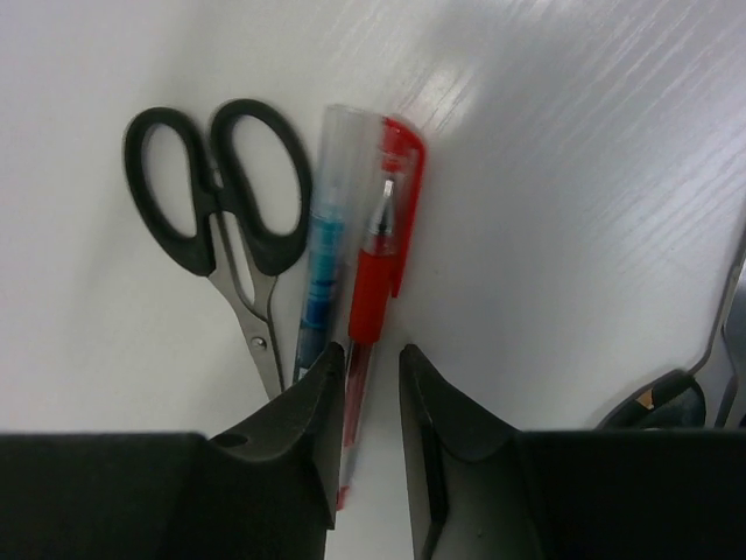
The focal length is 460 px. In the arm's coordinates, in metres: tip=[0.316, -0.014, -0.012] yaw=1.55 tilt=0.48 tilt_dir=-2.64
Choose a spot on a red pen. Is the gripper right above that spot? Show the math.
Red pen: pixel (381, 257)
Spot straight below the gripper: (372, 355)
Error right in the image ~ 0.004 m
Error up in the image ~ 0.036 m
Image right, in the arm's axes = (cos(yaw), sin(yaw)) = (cos(1.55), sin(1.55)) = (0.021, 1.000)
Image up, in the arm's axes = (-sin(yaw), cos(yaw)) = (-1.000, 0.021)
Move = error right * image right + error up * image up = 0.004 * (0.021, 1.000) + 0.036 * (-1.000, 0.021) = (-0.036, 0.005) m
Target = tip + move = (0.316, -0.014) + (-0.036, 0.005) = (0.280, -0.009) m
Distance to move = sqrt((-0.036)**2 + 0.005**2) = 0.036 m
Lined up (within 0.02 m)? 0.036 >= 0.02, so no
